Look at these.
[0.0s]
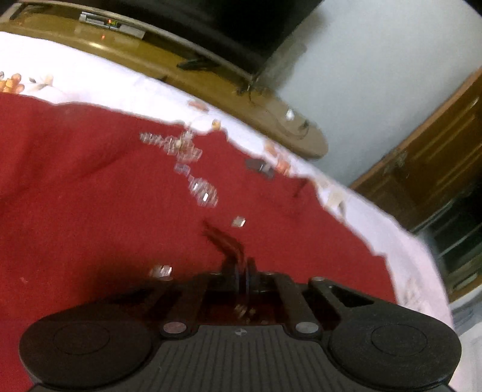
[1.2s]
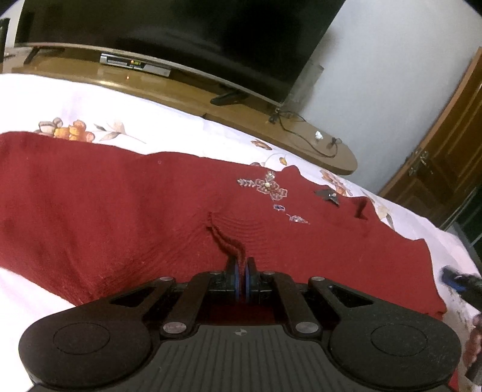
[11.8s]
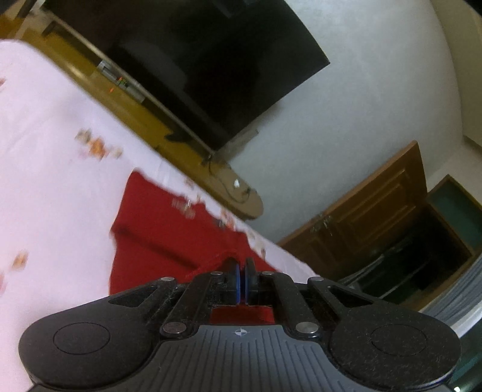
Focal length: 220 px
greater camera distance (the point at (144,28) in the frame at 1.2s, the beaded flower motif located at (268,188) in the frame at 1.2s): The point at (144,28) in the frame at 1.2s.
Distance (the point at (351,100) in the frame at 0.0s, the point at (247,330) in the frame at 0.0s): 121 centimetres.
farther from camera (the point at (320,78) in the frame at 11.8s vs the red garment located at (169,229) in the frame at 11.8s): The point at (320,78) in the frame at 11.8s.
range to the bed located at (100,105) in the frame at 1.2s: 21 centimetres.
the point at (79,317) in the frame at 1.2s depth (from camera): 5 centimetres.
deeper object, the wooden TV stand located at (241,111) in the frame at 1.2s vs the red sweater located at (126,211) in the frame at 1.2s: The wooden TV stand.
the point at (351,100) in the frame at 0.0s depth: 96 centimetres.
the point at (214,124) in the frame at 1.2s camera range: 30 centimetres.
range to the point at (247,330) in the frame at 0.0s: 6 centimetres.
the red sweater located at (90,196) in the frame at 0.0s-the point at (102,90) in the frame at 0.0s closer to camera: The red sweater located at (90,196) in the frame at 0.0s.
